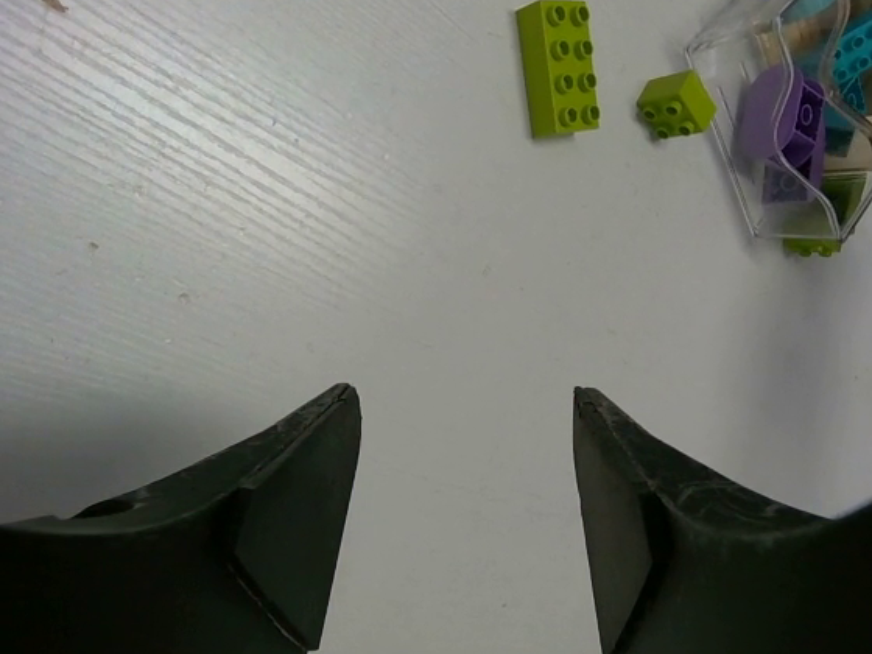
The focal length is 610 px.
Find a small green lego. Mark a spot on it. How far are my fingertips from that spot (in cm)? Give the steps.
Where the fingertips would meet: pixel (464, 400), depth ≈ 14.9 cm
Small green lego: pixel (676, 106), depth ≈ 34.7 cm
Forward = object depth − fingertip depth = 34.7 − 14.9 = 19.8 cm
Right of the fingertips ≈ 11.4 cm
Down from the fingertips ≈ -14.5 cm
Straight-line distance = √(forward² + right² + down²) = √(19.8² + 11.4² + (-14.5)²) = 27.1 cm
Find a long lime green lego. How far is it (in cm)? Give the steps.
Position in the image: (555, 44)
Edge pixels: (551, 0), (564, 132)
Span in pixels = √((564 − 551)² + (132 − 0)²) = 133 px
Physical span ≈ 6.1 cm
Depth = focal length × physical span / span in pixels = 610 × 6.1 / 133 = 28.0 cm
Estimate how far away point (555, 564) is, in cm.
37.1
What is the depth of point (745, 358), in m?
0.468
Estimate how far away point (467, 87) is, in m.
0.296
